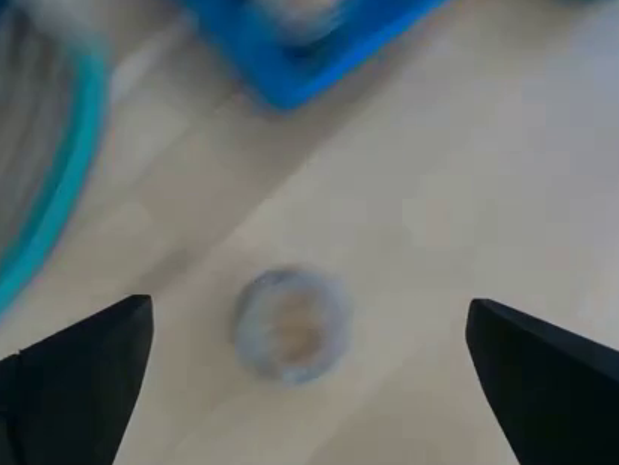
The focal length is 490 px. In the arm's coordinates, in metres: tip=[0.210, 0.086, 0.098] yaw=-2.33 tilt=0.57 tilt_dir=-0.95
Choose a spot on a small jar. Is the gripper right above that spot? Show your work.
Small jar: at (290, 320)
Going straight down, the gripper lands at: (273, 323)
Error right in the image ~ 0.006 m
Error up in the image ~ 0.001 m
Image right, in the arm's axes = (cos(yaw), sin(yaw)) = (cos(-2.33), sin(-2.33)) = (-0.688, -0.725)
Image up, in the arm's axes = (-sin(yaw), cos(yaw)) = (0.725, -0.688)
Move = error right * image right + error up * image up = 0.006 * (-0.688, -0.725) + 0.001 * (0.725, -0.688) = (-0.003, -0.005) m
Target = tip + move = (0.210, 0.086) + (-0.003, -0.005) = (0.207, 0.081) m
Length of the move = sqrt((-0.003)**2 + (-0.005)**2) = 0.006 m
Lined up (within 0.02 m)? 0.006 < 0.02, so yes
